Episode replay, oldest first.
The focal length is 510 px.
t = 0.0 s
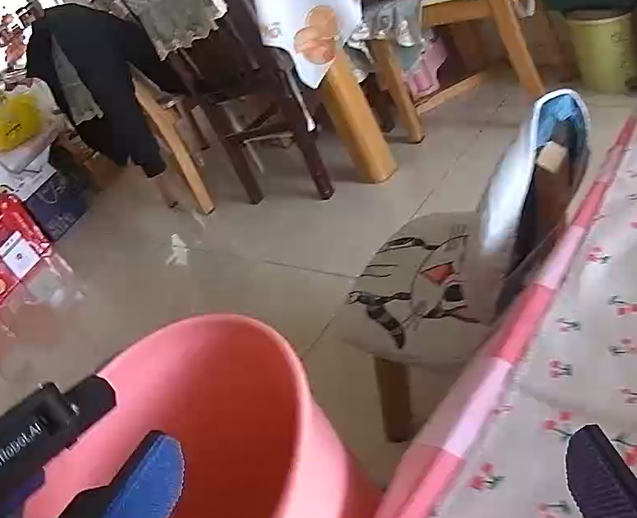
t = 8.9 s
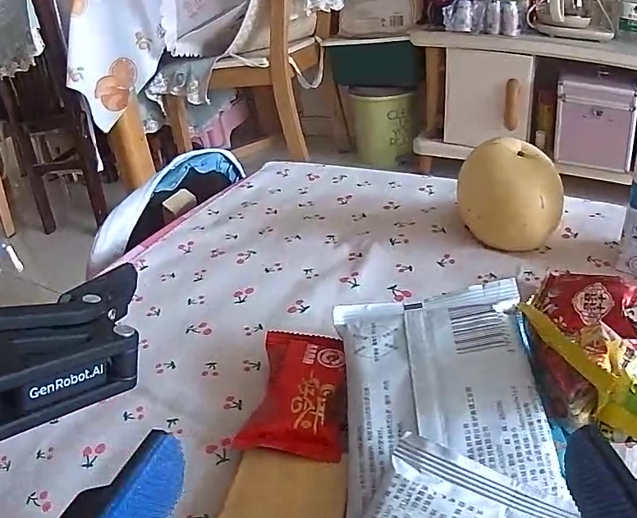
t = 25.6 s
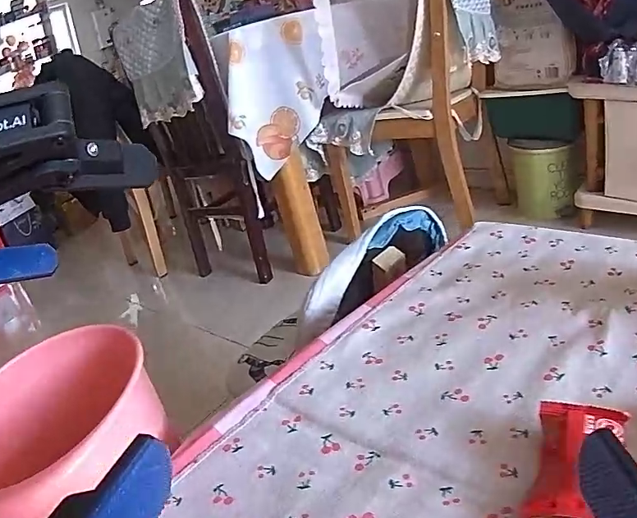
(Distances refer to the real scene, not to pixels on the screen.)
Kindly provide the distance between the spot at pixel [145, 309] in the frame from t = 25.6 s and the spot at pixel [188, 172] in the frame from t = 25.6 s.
approx. 0.51 m
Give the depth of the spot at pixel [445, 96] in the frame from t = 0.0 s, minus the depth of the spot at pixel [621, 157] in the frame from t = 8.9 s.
0.50 m
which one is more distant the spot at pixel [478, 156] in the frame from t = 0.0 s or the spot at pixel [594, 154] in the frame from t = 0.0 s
the spot at pixel [478, 156] in the frame from t = 0.0 s
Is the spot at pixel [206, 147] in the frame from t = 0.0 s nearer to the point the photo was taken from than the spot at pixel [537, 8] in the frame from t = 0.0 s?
no
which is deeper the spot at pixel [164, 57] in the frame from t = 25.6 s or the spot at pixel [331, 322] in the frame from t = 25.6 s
the spot at pixel [164, 57] in the frame from t = 25.6 s
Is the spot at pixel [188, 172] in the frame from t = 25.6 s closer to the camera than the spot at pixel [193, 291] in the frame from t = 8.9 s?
no
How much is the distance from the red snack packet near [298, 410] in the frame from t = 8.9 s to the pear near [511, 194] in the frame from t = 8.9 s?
approx. 0.20 m
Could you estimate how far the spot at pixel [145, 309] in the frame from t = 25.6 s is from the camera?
approx. 1.74 m
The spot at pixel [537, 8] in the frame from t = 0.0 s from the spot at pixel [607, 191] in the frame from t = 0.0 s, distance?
approx. 1.31 m
